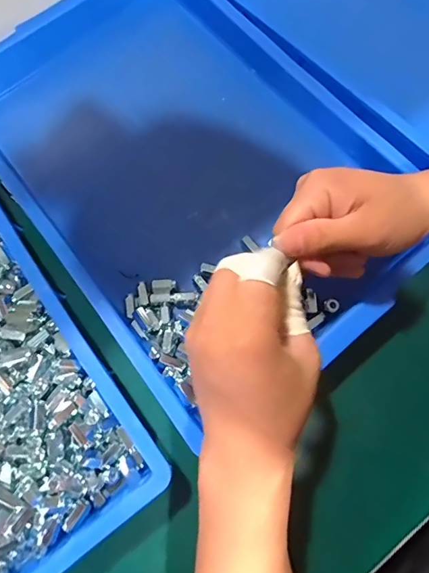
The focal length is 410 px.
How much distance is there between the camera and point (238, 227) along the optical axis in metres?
0.382

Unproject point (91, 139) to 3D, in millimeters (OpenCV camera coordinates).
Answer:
(-131, -157, 408)

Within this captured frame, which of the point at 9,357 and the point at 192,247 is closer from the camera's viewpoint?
the point at 9,357

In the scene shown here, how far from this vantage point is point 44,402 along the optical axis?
1.020 feet

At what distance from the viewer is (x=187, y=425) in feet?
1.008

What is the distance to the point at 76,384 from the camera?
0.322 metres

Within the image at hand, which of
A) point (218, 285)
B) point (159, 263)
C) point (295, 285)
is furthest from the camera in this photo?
point (159, 263)

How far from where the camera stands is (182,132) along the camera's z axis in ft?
1.357

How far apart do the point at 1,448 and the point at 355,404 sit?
0.288 meters

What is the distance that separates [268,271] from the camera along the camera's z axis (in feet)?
0.763

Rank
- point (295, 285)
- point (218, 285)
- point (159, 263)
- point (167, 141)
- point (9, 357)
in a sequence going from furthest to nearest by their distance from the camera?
point (167, 141) → point (159, 263) → point (9, 357) → point (295, 285) → point (218, 285)

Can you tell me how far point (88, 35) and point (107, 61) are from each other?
0.034 metres

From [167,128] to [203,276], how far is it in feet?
0.566

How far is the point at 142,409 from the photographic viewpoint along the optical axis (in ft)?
1.160

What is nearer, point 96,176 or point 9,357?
point 9,357

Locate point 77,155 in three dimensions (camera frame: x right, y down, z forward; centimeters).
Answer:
(-14.3, -13.7, 40.2)

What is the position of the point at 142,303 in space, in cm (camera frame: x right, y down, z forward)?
(-6.4, 1.3, 35.6)

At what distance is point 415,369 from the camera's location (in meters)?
0.381

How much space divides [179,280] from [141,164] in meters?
0.135

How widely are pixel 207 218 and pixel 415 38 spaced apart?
1.527 ft

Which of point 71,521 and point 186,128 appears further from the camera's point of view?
point 186,128

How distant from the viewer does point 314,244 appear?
0.898 ft

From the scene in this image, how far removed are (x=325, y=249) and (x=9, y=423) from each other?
0.849ft
